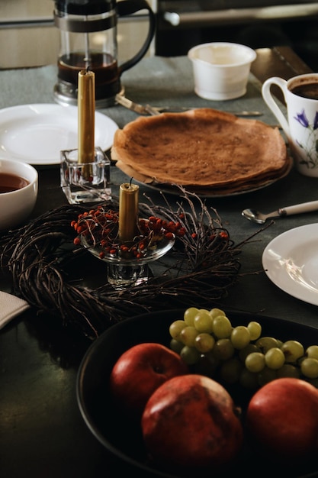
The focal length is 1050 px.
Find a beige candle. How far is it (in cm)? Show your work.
Pixel: (86, 116)
Endpoints: (86, 70), (86, 162)
Span in pixels = 162 - 70 = 92 px
Physical span: about 11.3 cm
Depth = focal length * physical span / span in pixels = 1050 * 11.3 / 92 = 129.0 cm
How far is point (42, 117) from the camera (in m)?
1.563
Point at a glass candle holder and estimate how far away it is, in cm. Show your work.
Pixel: (131, 266)
Endpoints: (107, 266), (171, 247)
Span in pixels = sqrt((171 - 107)^2 + (266 - 247)^2) = 67 px
Physical span: about 7.5 cm
Depth = focal length * physical span / span in pixels = 1050 * 7.5 / 67 = 117.5 cm
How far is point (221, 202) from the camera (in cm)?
136.2
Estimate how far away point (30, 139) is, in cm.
149.9
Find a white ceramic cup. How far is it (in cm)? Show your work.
Pixel: (221, 69)
Endpoints: (194, 77), (255, 57)
Span in pixels = sqrt((255 - 194)^2 + (77 - 57)^2) = 64 px
Physical span: about 10.2 cm
Depth = focal length * physical span / span in pixels = 1050 * 10.2 / 64 = 167.3 cm
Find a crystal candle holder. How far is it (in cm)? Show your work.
Pixel: (85, 177)
Endpoints: (64, 150), (104, 201)
Span in pixels = sqrt((104 - 64)^2 + (201 - 150)^2) = 65 px
Physical span: about 8.1 cm
Depth = focal length * physical span / span in pixels = 1050 * 8.1 / 65 = 130.8 cm
